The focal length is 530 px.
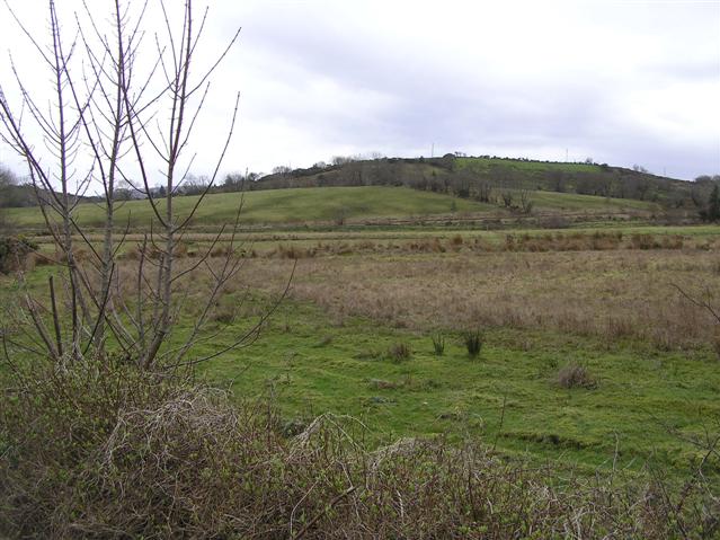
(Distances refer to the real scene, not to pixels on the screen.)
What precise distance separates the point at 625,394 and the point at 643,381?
2.28 feet

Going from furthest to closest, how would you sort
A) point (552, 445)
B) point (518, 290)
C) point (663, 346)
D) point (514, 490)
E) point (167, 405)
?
point (518, 290) → point (663, 346) → point (552, 445) → point (167, 405) → point (514, 490)

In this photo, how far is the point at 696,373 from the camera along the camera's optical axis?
8026mm

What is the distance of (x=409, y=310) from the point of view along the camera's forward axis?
1321 centimetres

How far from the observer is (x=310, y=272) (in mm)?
21580

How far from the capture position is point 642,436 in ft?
19.4

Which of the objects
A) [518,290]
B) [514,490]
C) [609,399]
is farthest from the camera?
[518,290]

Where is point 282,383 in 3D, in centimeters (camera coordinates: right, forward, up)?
(-114, 781, -167)

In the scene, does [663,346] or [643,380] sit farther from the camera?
[663,346]

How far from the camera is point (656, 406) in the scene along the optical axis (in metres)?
6.82

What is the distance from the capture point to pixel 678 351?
9.10 metres

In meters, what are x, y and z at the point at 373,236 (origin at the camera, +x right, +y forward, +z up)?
(1.08, 42.59, 2.70)

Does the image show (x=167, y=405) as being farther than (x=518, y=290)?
No

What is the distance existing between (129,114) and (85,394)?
207 centimetres

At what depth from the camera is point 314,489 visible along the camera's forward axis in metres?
3.05

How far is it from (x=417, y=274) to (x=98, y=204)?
16400 millimetres

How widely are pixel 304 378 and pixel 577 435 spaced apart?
4.07 meters

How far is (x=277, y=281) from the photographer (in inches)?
740

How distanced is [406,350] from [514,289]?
7.79 meters

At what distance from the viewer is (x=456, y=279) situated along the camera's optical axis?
18.7 metres

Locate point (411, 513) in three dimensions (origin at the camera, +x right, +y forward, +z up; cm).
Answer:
(28, 285, -130)

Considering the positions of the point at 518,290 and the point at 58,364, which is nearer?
the point at 58,364

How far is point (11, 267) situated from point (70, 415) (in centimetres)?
1993
